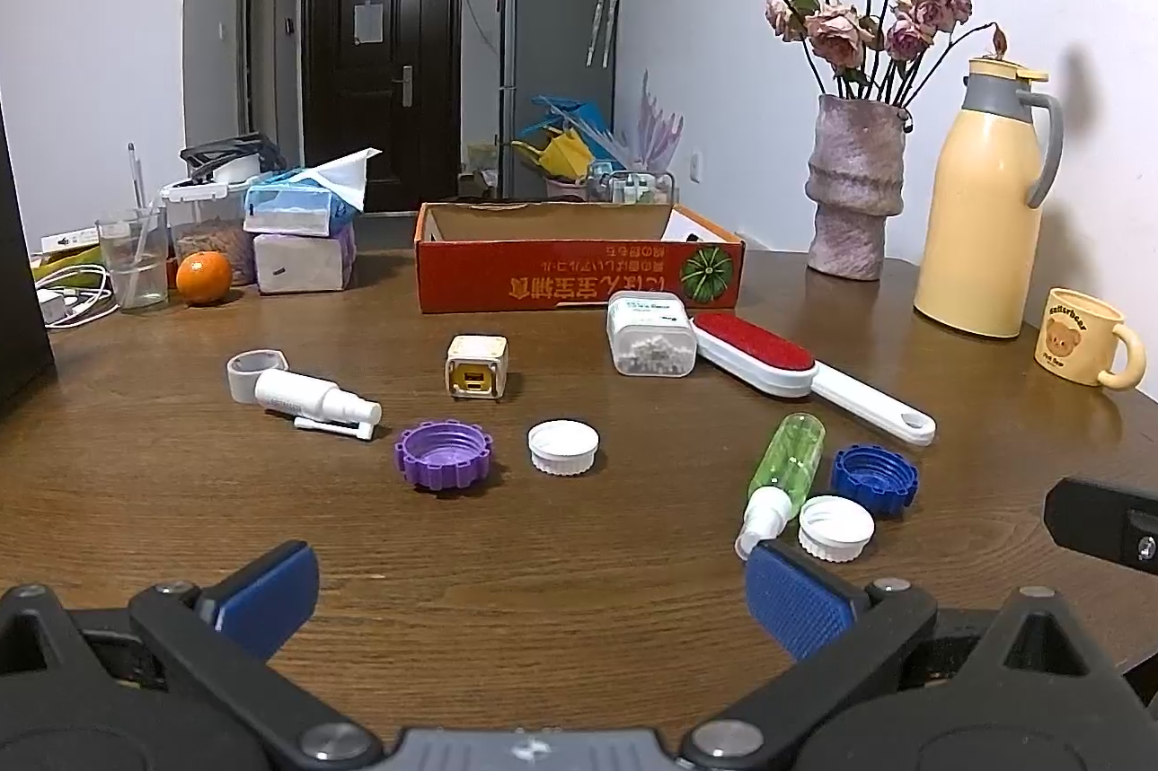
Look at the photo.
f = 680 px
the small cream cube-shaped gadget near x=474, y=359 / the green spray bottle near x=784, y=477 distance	8.9 inches
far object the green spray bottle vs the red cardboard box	the red cardboard box
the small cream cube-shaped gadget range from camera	18.5 inches
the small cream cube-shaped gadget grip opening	1.7 inches
